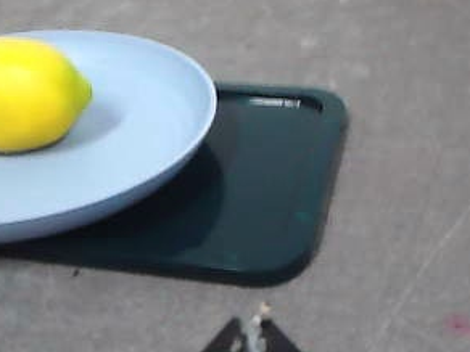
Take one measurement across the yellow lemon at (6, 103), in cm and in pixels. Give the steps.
Physical span ~ 5.5 cm
Endpoints: (6, 37), (6, 151)
Span in pixels = 151 - 37 = 114 px
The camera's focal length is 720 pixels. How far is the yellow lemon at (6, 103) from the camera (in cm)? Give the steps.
Depth = focal length * physical span / span in pixels = 720 * 5.5 / 114 = 34.7 cm
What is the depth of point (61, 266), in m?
0.315
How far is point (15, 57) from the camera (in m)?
0.345
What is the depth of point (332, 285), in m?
0.300
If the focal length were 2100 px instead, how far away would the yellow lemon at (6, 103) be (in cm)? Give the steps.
Depth = focal length * physical span / span in pixels = 2100 * 5.5 / 114 = 101.3 cm
